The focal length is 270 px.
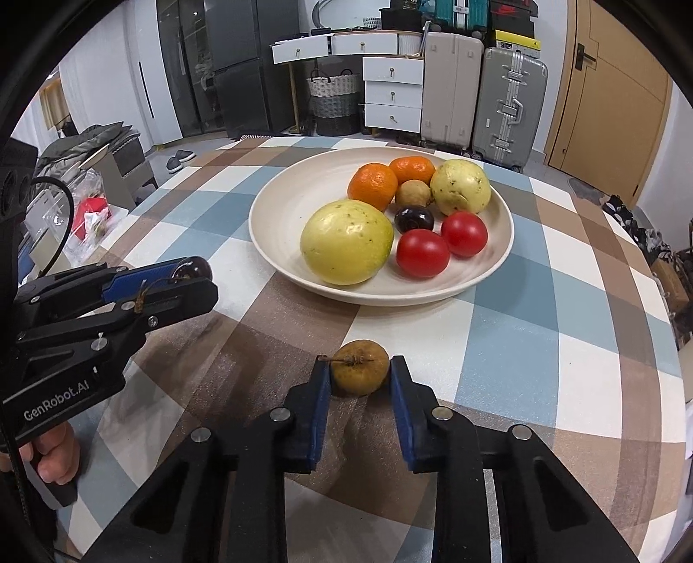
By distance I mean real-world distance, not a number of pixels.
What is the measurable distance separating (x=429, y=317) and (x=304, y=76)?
97.09 inches

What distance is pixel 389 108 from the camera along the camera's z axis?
1.506m

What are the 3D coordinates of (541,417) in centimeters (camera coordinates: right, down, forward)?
(11.0, 7.1, 12.1)

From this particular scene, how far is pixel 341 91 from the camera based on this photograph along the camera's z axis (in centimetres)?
154.9

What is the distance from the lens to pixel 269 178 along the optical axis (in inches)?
11.49

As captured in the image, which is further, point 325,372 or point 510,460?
point 325,372

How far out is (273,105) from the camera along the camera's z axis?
1.779 m

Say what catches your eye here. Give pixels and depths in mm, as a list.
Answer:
- small brown round fruit (360, 377): 119 mm
- cream plate (282, 204): 229 mm

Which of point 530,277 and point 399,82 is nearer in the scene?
point 530,277

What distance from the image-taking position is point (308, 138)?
1.241ft

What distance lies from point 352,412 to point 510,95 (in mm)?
1759

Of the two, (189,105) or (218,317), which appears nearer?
(218,317)

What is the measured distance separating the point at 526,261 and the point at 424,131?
1778 mm

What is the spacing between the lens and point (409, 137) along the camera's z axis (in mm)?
1700

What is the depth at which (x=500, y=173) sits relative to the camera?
0.994ft

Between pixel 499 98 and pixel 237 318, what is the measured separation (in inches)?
69.03

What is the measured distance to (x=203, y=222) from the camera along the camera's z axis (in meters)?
0.245

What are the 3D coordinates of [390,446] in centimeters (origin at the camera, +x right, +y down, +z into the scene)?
(1.6, 7.5, 12.1)
